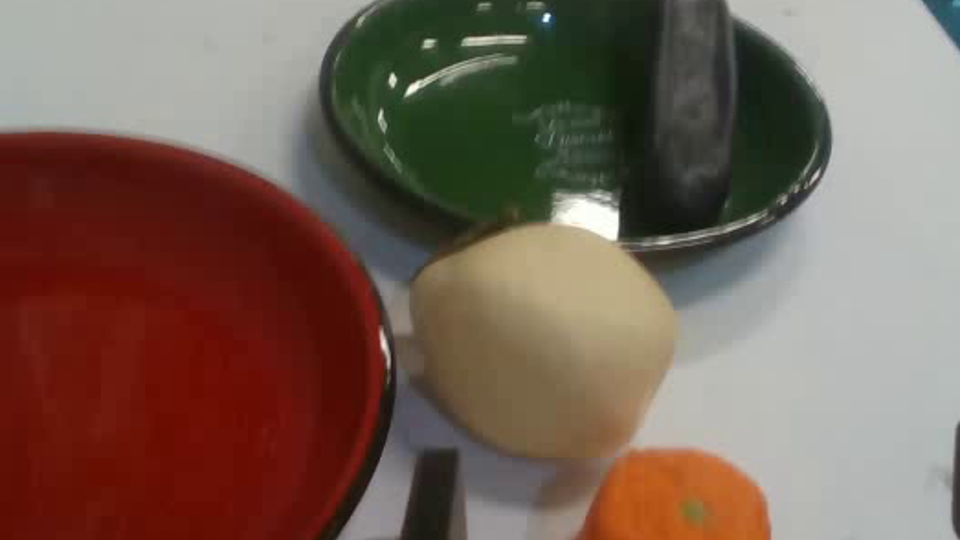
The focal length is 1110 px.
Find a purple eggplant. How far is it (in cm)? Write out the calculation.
Location: (692, 79)
Opposite edges: (653, 81), (735, 87)
Size in pixels = √((735 - 653)² + (87 - 81)²) = 82 px
True size ≈ 3.5 cm
Distance from the camera = focal length · true size / size in pixels = 1110 · 3.5 / 82 = 47.4 cm
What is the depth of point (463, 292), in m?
0.352
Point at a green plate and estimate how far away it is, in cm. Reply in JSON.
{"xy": [461, 90], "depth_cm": 52.9}
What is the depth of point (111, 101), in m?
0.498
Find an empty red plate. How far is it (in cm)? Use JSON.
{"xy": [112, 371], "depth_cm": 37.6}
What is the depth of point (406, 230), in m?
0.454
